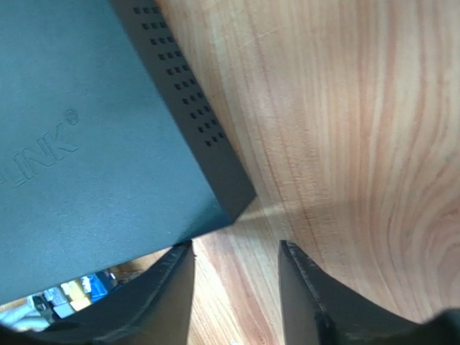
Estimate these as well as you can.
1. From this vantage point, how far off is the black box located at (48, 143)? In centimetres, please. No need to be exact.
14 centimeters
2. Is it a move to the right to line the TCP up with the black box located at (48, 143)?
No
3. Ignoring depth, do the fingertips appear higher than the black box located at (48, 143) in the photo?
No
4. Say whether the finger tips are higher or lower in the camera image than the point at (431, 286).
Higher
